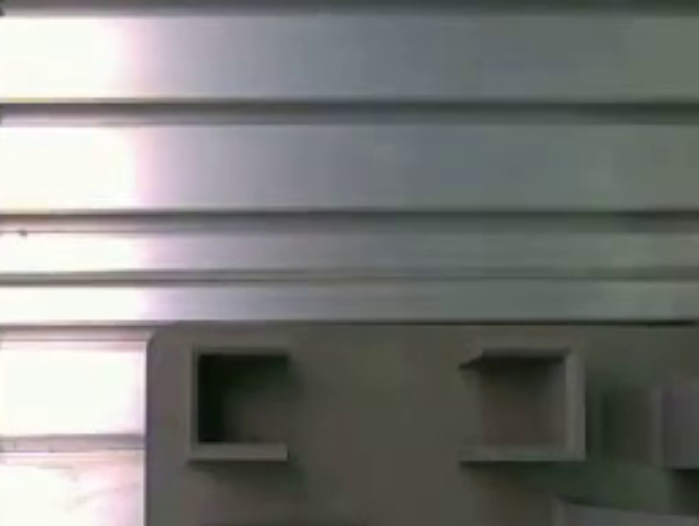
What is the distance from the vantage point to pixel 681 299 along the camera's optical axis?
1.306ft

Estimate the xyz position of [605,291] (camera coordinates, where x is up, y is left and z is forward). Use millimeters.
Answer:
(-11, -91, 396)

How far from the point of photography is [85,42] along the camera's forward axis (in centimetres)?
39.3

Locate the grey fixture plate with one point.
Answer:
(483, 473)

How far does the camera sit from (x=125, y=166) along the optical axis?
0.387 m

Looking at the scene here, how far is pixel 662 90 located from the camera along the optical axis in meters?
0.411

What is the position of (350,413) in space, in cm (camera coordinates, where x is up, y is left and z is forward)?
(-5.2, 0.0, 37.2)

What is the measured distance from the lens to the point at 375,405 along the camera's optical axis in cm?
37.3

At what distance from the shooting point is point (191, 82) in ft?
1.293

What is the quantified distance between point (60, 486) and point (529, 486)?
164 mm

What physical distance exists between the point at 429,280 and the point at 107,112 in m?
0.130

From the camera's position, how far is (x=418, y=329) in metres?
0.380

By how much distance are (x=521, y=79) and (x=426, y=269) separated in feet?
0.254

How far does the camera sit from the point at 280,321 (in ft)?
1.251

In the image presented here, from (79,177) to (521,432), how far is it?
7.07 inches
